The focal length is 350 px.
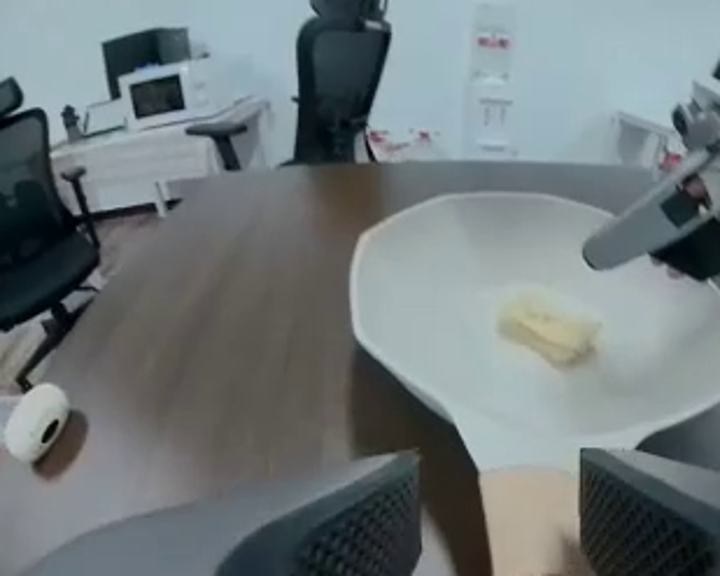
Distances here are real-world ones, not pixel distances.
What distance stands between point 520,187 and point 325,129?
76.4cm

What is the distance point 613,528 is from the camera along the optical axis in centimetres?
6.1

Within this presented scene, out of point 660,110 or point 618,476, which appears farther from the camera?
point 660,110

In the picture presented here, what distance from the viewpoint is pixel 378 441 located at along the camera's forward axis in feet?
0.848

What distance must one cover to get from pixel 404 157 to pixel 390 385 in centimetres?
205.8

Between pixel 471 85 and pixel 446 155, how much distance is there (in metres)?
0.548

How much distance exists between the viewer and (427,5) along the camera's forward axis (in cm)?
203.2

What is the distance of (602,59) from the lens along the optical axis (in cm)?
204.6

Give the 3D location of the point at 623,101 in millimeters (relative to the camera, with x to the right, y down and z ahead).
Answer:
(2075, -1641, 2186)

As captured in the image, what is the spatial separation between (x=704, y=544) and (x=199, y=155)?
74.48 inches

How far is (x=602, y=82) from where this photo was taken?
7.021ft

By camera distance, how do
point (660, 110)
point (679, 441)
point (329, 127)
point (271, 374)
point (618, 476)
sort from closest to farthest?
point (618, 476) → point (679, 441) → point (271, 374) → point (329, 127) → point (660, 110)

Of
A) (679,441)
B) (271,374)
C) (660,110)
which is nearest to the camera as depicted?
(679,441)

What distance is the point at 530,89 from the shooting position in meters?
2.243

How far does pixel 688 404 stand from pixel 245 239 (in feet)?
1.851

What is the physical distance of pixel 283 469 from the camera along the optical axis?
25.3 centimetres

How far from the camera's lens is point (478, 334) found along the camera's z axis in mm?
324

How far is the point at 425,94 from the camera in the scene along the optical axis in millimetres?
2338

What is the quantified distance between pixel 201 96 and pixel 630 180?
177.5cm

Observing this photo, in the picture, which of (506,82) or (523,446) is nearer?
(523,446)

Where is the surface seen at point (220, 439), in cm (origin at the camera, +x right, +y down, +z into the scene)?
(-11.6, 11.7, 28.3)

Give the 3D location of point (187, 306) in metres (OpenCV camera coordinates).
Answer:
(-0.203, 0.021, 0.431)

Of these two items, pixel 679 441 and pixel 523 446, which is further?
pixel 679 441
